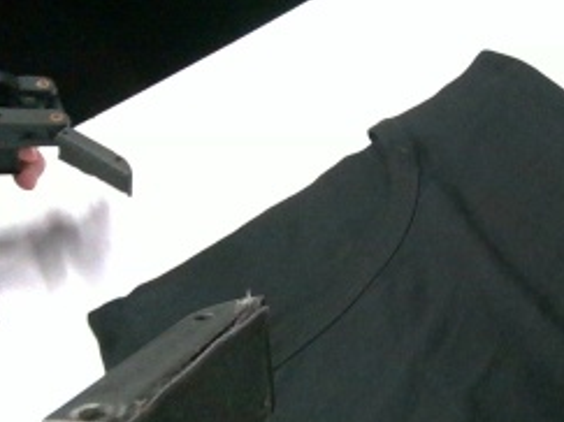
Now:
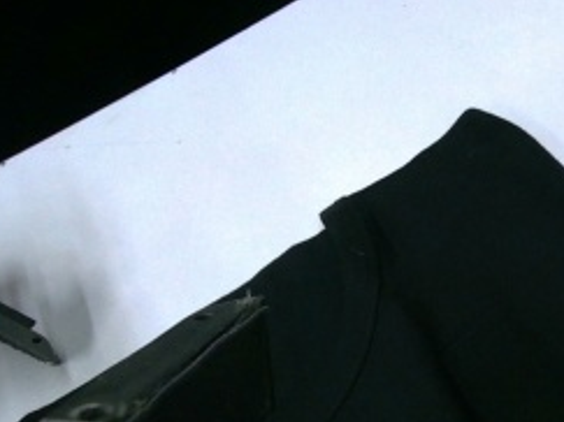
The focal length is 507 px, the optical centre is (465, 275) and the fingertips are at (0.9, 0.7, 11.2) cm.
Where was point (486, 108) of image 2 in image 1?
[498, 49]
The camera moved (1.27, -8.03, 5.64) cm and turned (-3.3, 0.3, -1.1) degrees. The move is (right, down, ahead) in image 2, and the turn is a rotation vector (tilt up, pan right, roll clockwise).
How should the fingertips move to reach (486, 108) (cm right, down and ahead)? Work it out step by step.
Same point in image 1: (498, 49)
Lens distortion: small
Corrected for the turn = (498, 49) rotated by (3.3, -0.3, 1.1) degrees = (501, 14)
Disparity in y = 14 − 108 = -94 px
Pixels from centre = 14 − 275 = -261 px
Depth = (focal length × move down − pixels from centre × move ahead) / disparity = (507 × (-8.03) − (-261) × 5.64) / (-94) = (-4071.21 − (-1472.04)) / (-94) = -2599.17 / (-94) = 27.7 cm
Right of the camera = (x − centre x) × depth / focal length = (486 − 465) × 27.7 / 507 = 1.1 cm
Down from the camera = (y − centre y) × depth / focal length = (108 − 275) × 27.7 / 507 = -9.1 cm
Offset = (right, down, depth) − fingertips = (1.1, -9.1, 27.7) − (0.9, 0.7, 11.2) = (0.2, -9.8, 16.5) cm
Between the fingers? no
